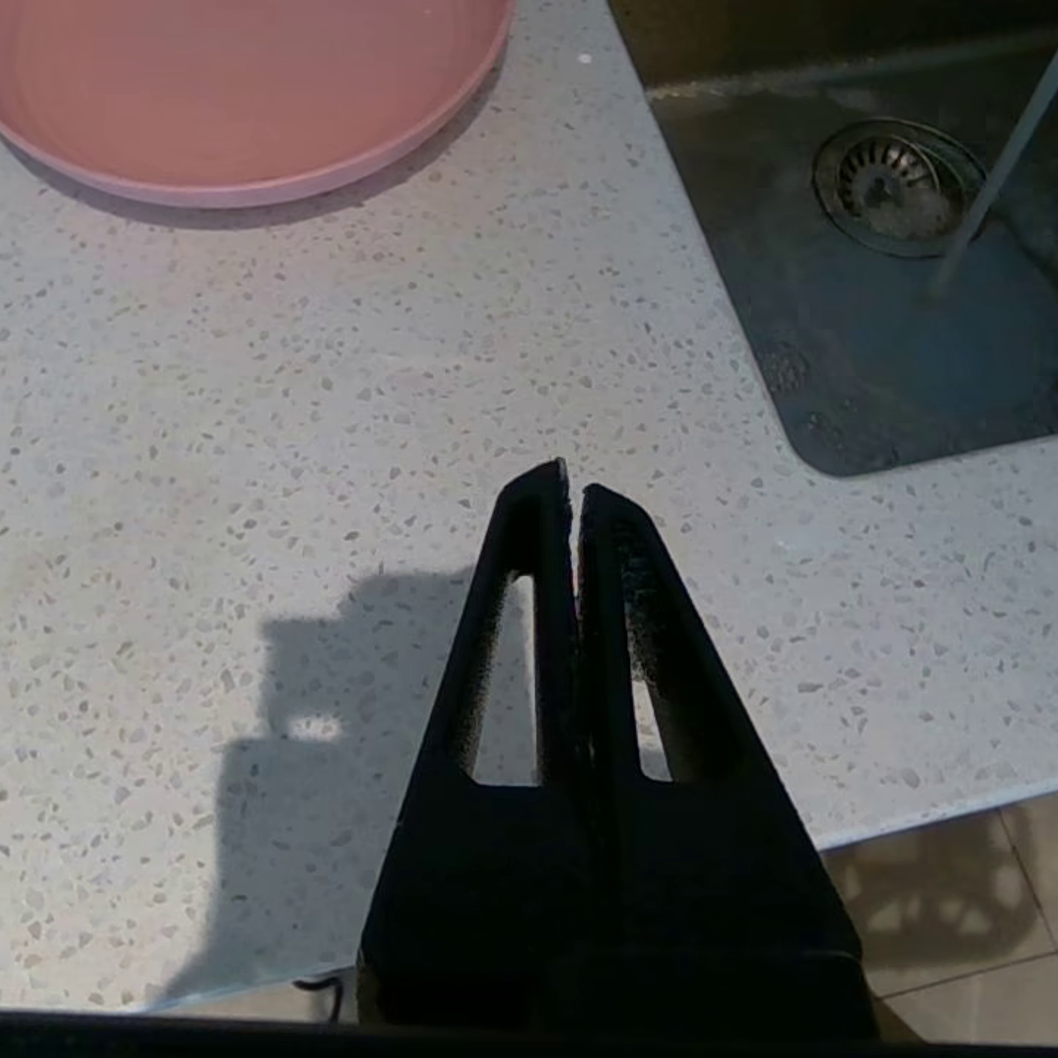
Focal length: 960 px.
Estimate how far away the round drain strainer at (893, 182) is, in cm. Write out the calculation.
Physical size ≈ 10.5 cm
Edge pixels: (825, 143), (961, 222)
Size in pixels = √((961 − 825)² + (222 − 143)²) = 157 px
Distance from the camera = focal length × physical size ÷ size in pixels = 960 × 10.5 ÷ 157 = 64.2 cm
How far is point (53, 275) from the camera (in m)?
0.313
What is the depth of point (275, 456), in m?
0.289
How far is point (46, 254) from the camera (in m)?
0.316
